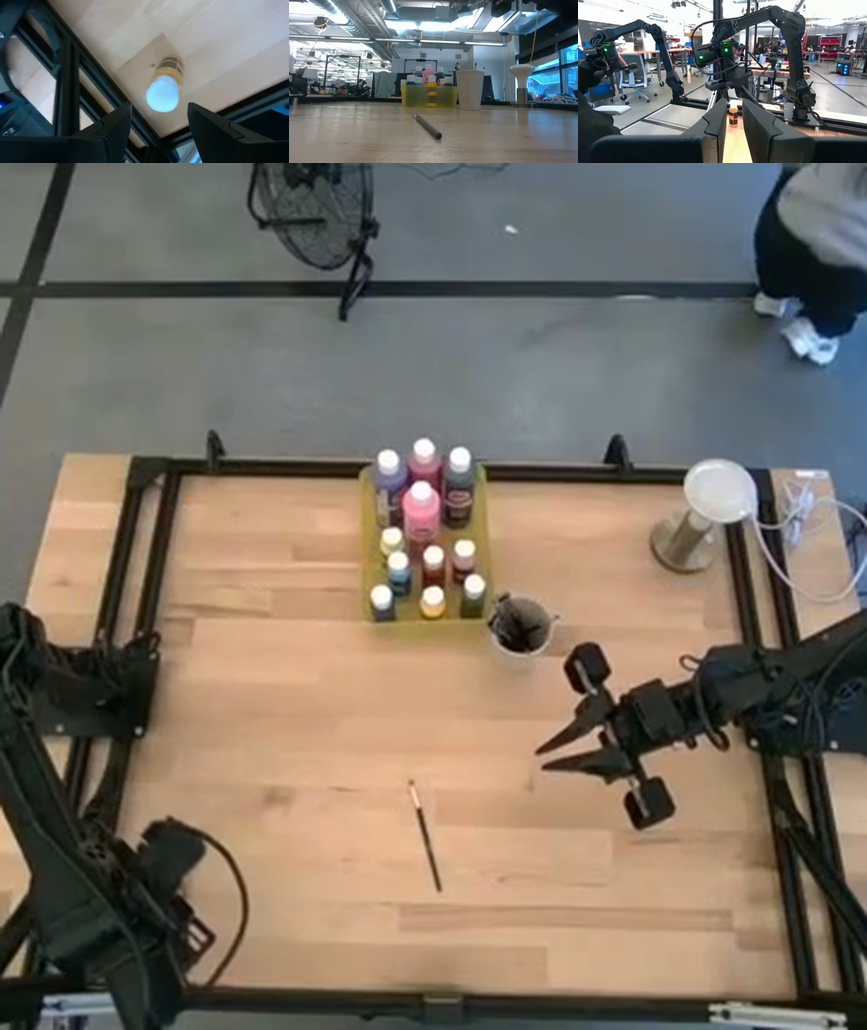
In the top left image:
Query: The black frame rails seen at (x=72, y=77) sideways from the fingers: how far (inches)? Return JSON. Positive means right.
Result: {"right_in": -4.0}
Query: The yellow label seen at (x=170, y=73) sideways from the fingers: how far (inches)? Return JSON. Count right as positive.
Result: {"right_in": 0.5}
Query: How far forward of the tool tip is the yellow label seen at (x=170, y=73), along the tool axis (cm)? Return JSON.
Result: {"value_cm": 3.7}
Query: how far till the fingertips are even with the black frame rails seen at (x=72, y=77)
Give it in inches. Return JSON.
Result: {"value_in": 3.0}
